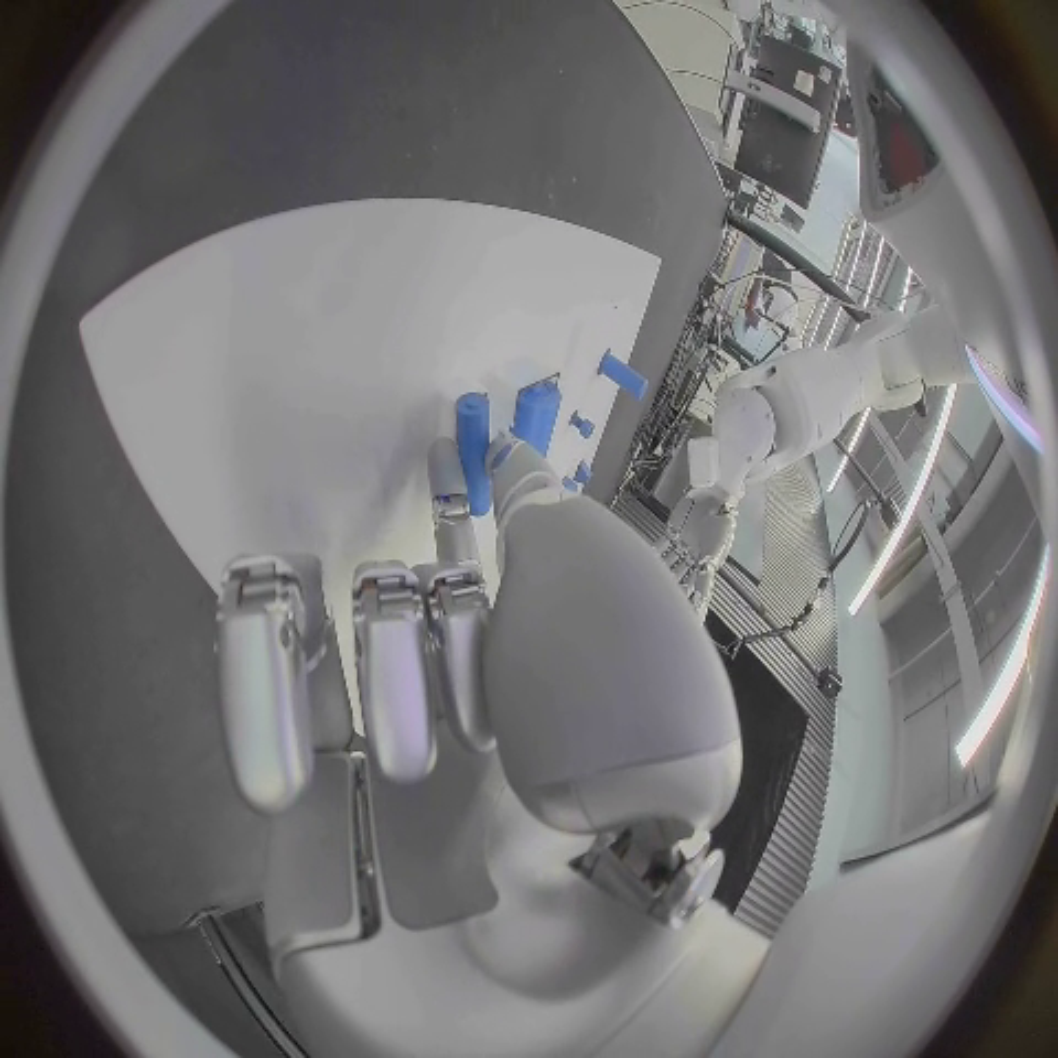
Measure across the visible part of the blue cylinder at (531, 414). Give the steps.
Real size ≈ 2.1 cm
Edge pixels: (516, 411), (555, 419)
Size in the image = sqrt((555 - 516)^2 + (419 - 411)^2) = 40 px
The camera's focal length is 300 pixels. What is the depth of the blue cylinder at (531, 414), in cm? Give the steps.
Distance from the camera = focal length * real size / size in the image = 300 * 2.1 / 40 = 15.8 cm
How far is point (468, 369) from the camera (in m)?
0.132
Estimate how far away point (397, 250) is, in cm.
7.7
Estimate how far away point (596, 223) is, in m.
0.147
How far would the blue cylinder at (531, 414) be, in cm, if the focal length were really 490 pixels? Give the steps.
Distance from the camera = focal length * real size / size in the image = 490 * 2.1 / 40 = 25.7 cm
